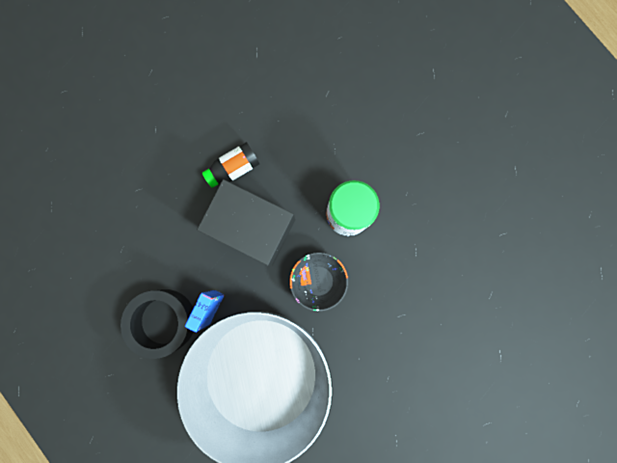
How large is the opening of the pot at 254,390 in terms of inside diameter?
Roughly 218 mm
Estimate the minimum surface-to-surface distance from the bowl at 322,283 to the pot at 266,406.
Roughly 28 mm
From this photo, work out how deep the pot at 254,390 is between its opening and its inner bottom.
Roughly 89 mm
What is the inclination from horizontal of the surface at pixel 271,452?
Roughly 81 deg
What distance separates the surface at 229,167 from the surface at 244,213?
Roughly 95 mm
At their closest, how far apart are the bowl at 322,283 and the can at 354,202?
Roughly 41 mm
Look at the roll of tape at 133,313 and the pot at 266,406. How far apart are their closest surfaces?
Roughly 26 mm
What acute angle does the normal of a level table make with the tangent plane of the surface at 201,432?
Roughly 5 deg
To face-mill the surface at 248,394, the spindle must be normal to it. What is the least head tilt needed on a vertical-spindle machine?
Roughly 0 deg
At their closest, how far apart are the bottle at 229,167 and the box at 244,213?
Roughly 7 mm
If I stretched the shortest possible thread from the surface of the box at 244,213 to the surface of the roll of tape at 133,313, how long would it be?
Roughly 110 mm
